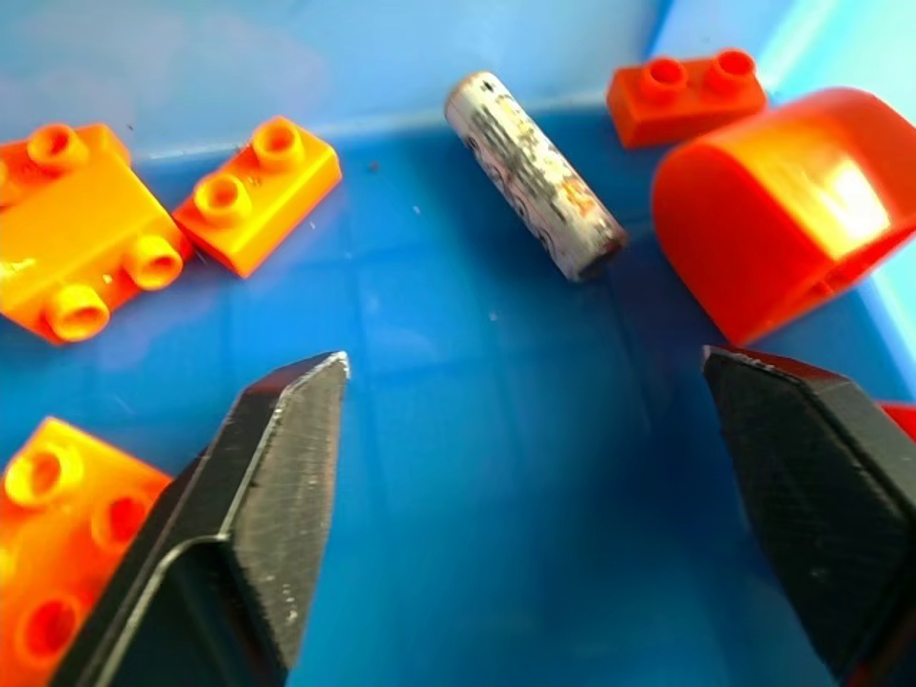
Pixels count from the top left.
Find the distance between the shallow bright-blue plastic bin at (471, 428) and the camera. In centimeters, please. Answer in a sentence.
The camera is separated from the shallow bright-blue plastic bin at (471, 428) by 11 cm.
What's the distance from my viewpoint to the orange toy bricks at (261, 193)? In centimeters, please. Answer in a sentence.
The distance from the camera to the orange toy bricks at (261, 193) is 11 cm.
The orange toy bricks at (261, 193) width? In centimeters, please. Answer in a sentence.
Side to side, the width of the orange toy bricks at (261, 193) is about 2 cm.
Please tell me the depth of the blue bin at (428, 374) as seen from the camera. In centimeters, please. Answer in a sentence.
In this image, the depth of the blue bin at (428, 374) is roughly 11 cm.
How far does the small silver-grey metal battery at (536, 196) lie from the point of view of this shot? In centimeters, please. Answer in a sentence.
The small silver-grey metal battery at (536, 196) appears at a camera distance of 11 cm.
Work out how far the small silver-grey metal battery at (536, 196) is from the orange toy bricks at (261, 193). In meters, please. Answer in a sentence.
Measured in 3D, the distance from the small silver-grey metal battery at (536, 196) to the orange toy bricks at (261, 193) is 0.05 m.
